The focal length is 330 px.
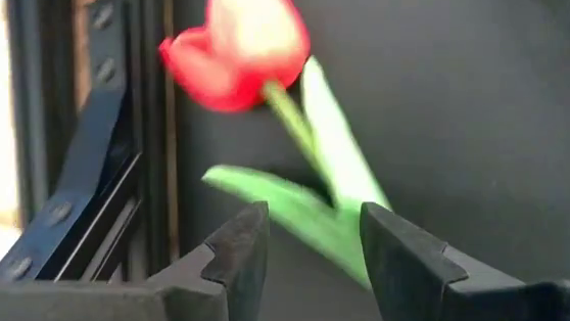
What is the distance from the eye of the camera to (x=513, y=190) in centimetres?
10.8

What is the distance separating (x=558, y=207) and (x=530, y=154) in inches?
0.74

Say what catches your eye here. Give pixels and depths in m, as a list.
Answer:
- long green stem [295, 123]: 0.123 m

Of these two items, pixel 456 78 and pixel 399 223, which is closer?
pixel 399 223

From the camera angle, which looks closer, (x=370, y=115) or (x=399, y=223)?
(x=399, y=223)

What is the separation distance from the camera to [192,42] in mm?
123

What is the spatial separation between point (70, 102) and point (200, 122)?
0.190 ft

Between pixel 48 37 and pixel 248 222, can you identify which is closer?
pixel 248 222

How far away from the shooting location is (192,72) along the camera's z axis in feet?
0.399

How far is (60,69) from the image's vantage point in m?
0.143

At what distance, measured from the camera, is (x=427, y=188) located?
0.384ft

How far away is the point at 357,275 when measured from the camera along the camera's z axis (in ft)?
0.419

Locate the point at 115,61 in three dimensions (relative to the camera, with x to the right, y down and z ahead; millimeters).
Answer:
(-62, -36, 121)

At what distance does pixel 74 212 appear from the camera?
11.2 centimetres

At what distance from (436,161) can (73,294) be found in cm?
11.1

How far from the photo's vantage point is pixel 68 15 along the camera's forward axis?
5.62 inches

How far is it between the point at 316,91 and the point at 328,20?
0.087 ft

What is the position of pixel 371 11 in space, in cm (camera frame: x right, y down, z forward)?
(3.1, -5.3, 11.8)
